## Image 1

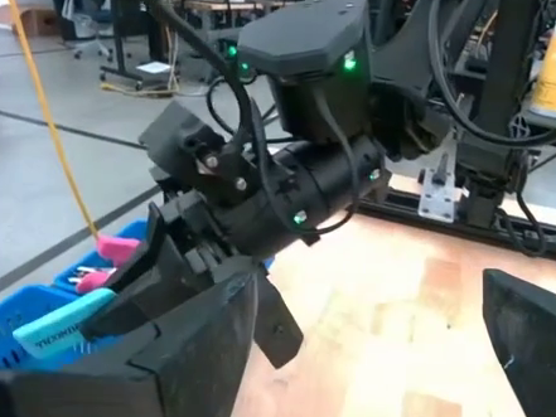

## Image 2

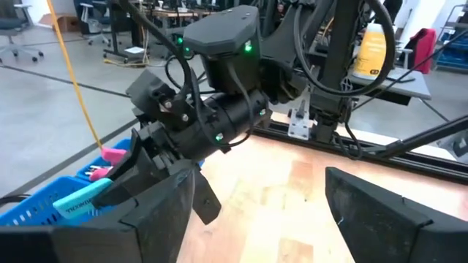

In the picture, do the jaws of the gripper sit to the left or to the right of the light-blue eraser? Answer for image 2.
right
